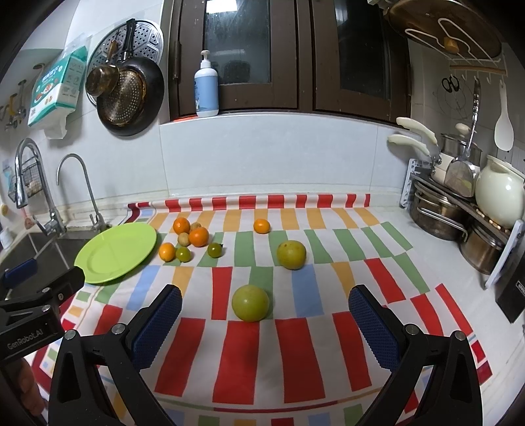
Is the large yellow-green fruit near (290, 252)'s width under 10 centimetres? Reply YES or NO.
YES
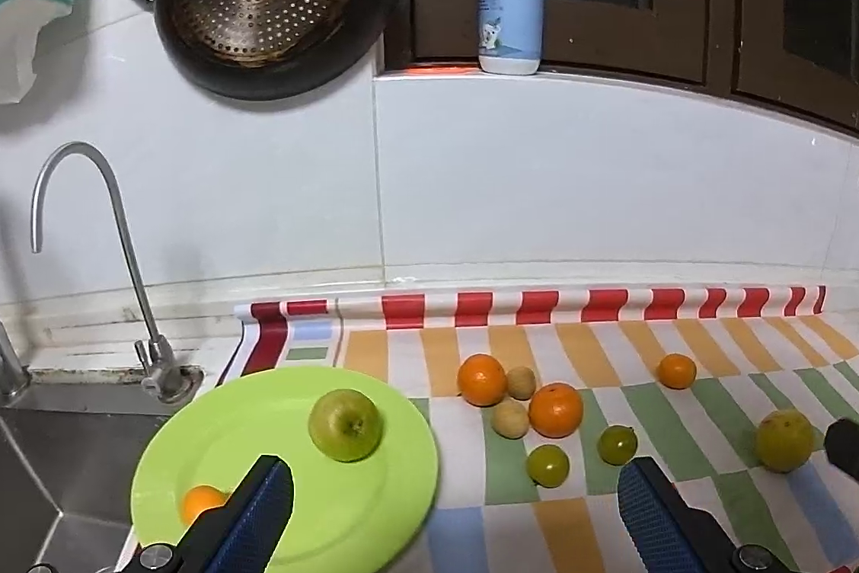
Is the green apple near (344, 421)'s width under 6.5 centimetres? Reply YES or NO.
YES
